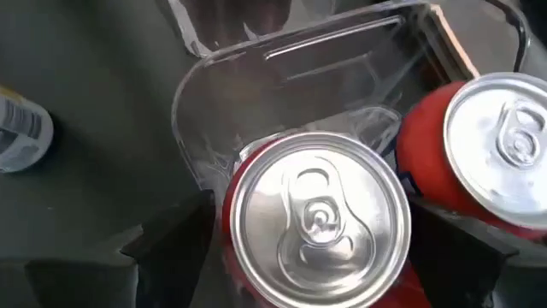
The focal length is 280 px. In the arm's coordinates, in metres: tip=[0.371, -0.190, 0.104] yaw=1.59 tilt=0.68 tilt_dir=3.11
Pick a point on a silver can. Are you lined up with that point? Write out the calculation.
Silver can: pixel (318, 204)
Spot straight below the gripper: (304, 203)
Offset right in the picture ≈ 0.001 m
Offset up in the picture ≈ -0.004 m
Picture right, in the arm's axes = (cos(yaw), sin(yaw)) = (cos(1.59), sin(1.59)) = (-0.019, 1.000)
Picture up, in the arm's axes = (-sin(yaw), cos(yaw)) = (-1.000, -0.019)
Move = offset right * picture right + offset up * picture up = 0.001 * (-0.019, 1.000) + (-0.004) * (-1.000, -0.019) = (0.004, 0.001) m
Target = tip + move = (0.371, -0.190) + (0.004, 0.001) = (0.375, -0.189) m
Distance to move = sqrt(0.004^2 + 0.001^2) = 0.004 m
Lined up (within 0.02 m)? 0.004 < 0.02, so yes
